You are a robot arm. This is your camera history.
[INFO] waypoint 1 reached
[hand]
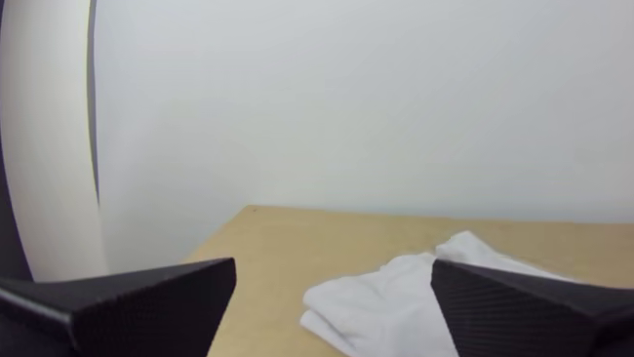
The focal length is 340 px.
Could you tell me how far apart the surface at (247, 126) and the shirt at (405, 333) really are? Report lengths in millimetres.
Straight line: 431 mm.
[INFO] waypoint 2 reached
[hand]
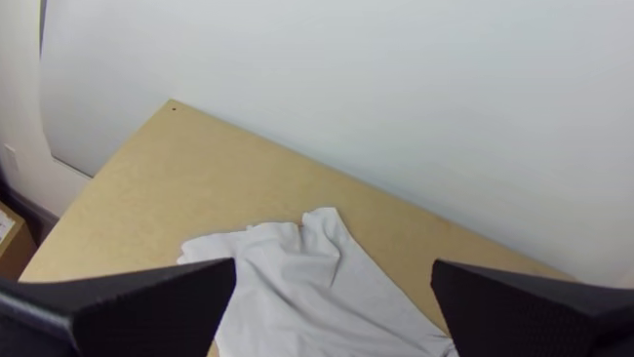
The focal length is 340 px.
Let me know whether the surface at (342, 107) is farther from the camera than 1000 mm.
No.
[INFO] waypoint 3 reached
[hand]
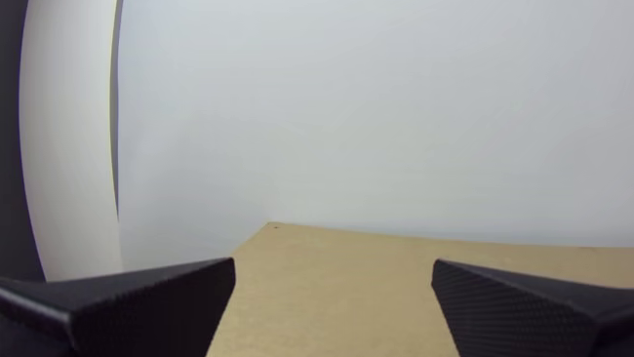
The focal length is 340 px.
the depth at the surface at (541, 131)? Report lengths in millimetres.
Roughly 479 mm from the viewpoint.
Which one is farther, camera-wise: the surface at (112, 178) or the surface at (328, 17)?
It would be the surface at (112, 178).
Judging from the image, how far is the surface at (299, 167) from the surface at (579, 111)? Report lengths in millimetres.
~518 mm
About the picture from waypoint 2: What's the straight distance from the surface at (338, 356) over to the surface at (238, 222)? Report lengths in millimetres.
Estimated: 231 mm.
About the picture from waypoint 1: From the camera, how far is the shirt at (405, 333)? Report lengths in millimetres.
It's roughly 252 mm from the lens.
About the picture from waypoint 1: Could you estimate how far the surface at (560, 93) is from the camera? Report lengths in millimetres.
Close to 464 mm.
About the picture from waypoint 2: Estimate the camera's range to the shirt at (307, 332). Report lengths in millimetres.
386 mm from the camera.
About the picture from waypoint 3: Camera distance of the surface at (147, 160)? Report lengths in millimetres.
Roughly 652 mm.
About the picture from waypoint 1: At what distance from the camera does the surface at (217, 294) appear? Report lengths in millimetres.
91 mm from the camera.
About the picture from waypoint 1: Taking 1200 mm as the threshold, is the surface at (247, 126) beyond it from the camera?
No.
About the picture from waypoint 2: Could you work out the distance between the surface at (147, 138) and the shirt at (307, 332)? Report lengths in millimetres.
About 387 mm.
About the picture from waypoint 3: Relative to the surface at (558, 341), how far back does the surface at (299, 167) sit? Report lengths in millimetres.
Approximately 538 mm.
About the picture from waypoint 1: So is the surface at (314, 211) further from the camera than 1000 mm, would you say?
No.
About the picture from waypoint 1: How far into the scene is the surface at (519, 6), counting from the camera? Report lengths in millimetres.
The camera is 437 mm from the surface at (519, 6).
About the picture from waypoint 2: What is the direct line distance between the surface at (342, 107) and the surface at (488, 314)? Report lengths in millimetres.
It's about 525 mm.
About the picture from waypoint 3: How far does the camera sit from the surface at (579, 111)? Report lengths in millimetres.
It's roughly 452 mm from the lens.
